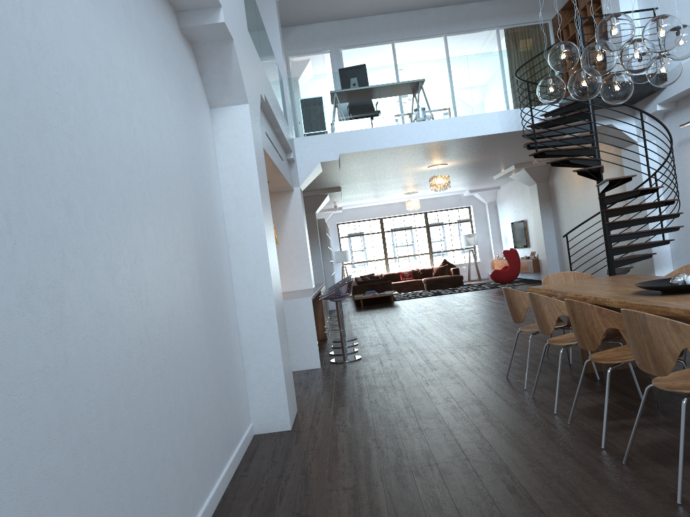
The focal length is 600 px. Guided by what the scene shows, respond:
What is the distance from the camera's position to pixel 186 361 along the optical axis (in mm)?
3089

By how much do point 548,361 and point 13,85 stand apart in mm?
5326

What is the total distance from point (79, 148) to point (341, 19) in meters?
11.6

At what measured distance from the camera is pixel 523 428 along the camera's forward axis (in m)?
3.91

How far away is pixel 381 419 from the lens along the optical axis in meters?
4.58

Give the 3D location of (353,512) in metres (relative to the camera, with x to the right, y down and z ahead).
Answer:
(0.04, 1.26, 2.95)

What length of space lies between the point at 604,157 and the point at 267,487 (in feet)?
34.5

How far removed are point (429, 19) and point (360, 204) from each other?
7766mm

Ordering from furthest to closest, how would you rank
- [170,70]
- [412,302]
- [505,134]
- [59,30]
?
[412,302], [505,134], [170,70], [59,30]

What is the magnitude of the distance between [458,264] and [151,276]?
1839 centimetres

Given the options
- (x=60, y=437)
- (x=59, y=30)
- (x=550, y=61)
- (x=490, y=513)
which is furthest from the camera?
(x=550, y=61)

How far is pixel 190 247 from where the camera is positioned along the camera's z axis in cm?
347

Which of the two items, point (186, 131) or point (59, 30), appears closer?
point (59, 30)

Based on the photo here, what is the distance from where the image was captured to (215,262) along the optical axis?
4.10 metres

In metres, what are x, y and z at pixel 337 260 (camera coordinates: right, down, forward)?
(-0.24, 0.06, 20.03)

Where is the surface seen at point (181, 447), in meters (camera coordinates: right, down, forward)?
(-0.77, 0.89, 2.83)

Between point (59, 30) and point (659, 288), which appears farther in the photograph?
point (659, 288)

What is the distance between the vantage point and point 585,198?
1292 centimetres

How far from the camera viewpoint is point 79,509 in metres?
1.78

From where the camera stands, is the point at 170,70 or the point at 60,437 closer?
the point at 60,437

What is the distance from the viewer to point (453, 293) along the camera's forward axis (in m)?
15.7

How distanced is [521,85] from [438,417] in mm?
7123

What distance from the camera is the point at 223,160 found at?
461 centimetres
